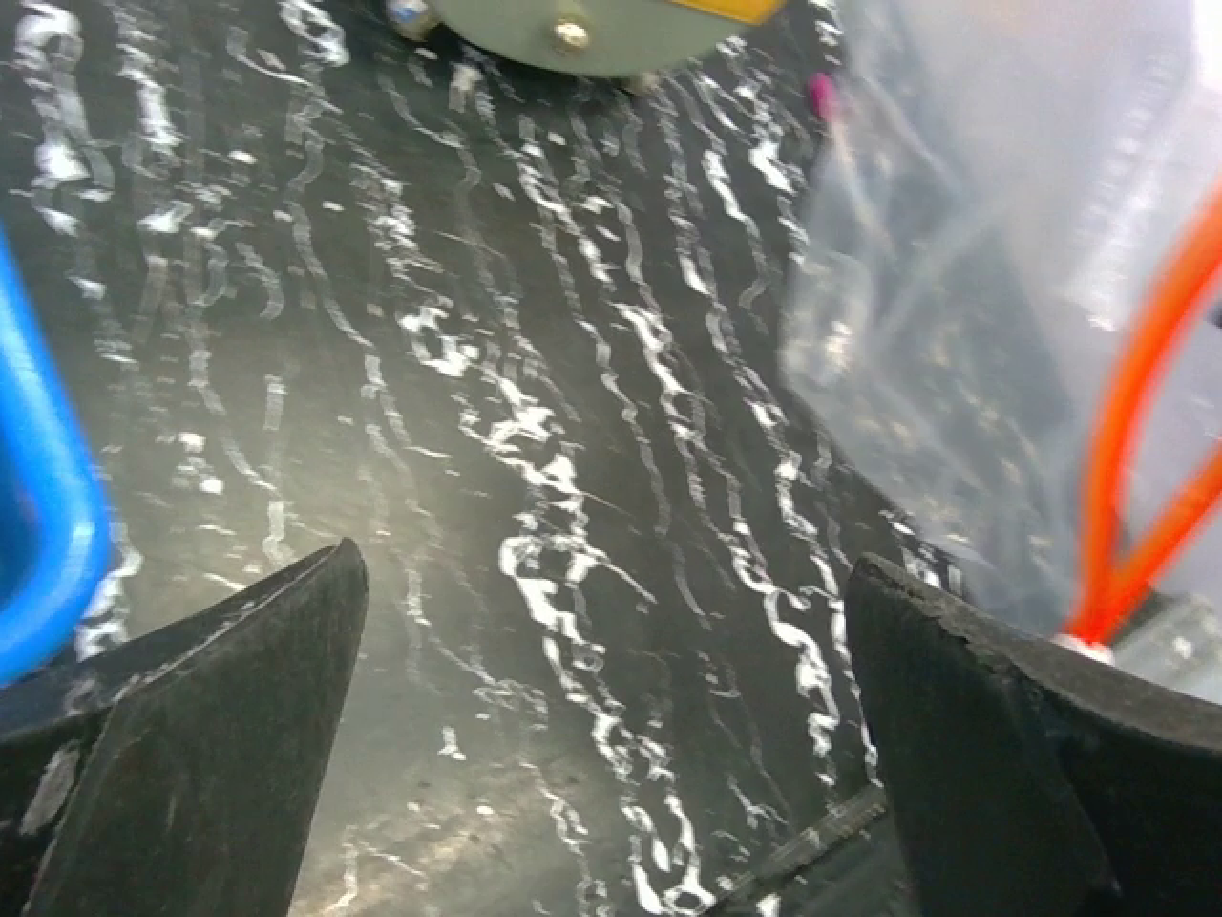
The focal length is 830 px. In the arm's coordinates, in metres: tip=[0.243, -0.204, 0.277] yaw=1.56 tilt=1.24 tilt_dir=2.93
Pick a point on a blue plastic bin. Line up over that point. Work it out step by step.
Blue plastic bin: pixel (21, 469)
Where the gripper would land: (327, 666)
Error right in the picture ≈ -0.111 m
Error up in the picture ≈ 0.043 m
Picture right, in the arm's axes = (cos(yaw), sin(yaw)) = (cos(1.56), sin(1.56)) = (0.011, 1.000)
Picture up, in the arm's axes = (-sin(yaw), cos(yaw)) = (-1.000, 0.011)
Move = error right × picture right + error up × picture up = -0.111 × (0.011, 1.000) + 0.043 × (-1.000, 0.011) = (-0.044, -0.111) m
Goal = tip + move = (0.243, -0.204) + (-0.044, -0.111) = (0.199, -0.315) m
Distance to move = √((-0.044)² + (-0.111)²) = 0.119 m
Lined up to begin with (within 0.02 m)? 0.119 ≥ 0.02, so no
